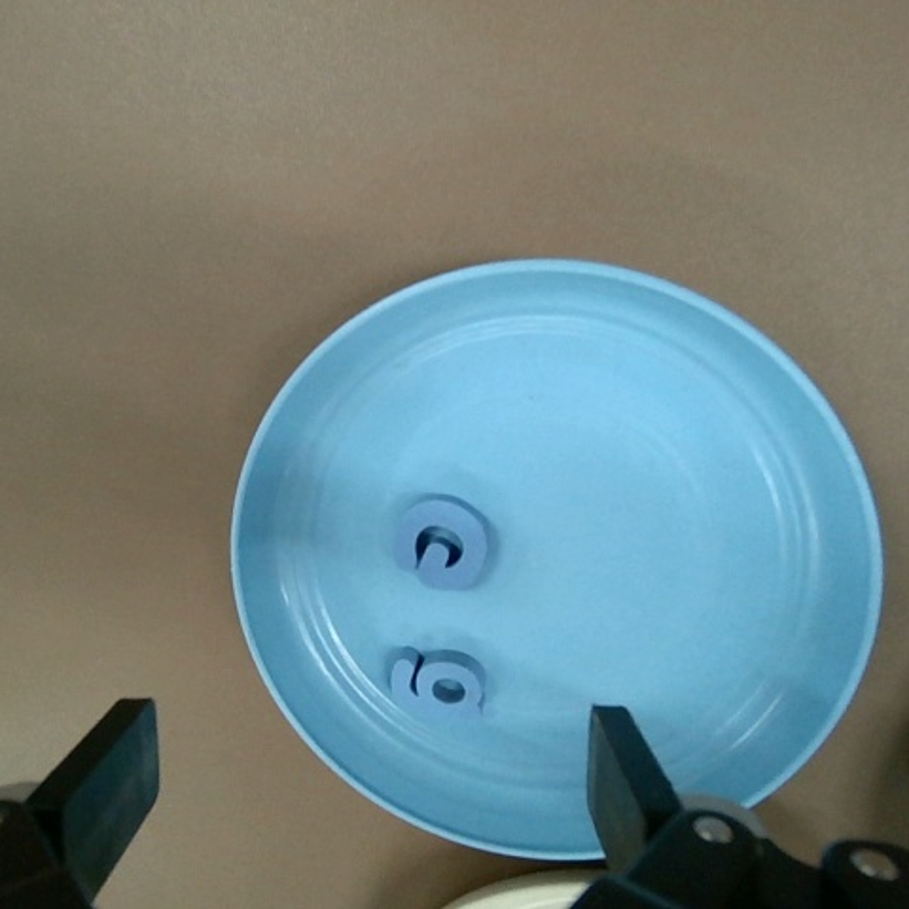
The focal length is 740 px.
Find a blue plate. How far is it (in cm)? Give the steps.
Location: (663, 476)
Opposite edges: (253, 656), (856, 453)
Span in pixels = √((856 − 253)² + (656 − 453)²) = 636 px
True span ≈ 19.6 cm
Distance = focal length × true span / span in pixels = 740 × 19.6 / 636 = 22.8 cm
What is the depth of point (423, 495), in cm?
24.8
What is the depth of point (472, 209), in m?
0.228
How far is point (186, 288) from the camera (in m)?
0.252
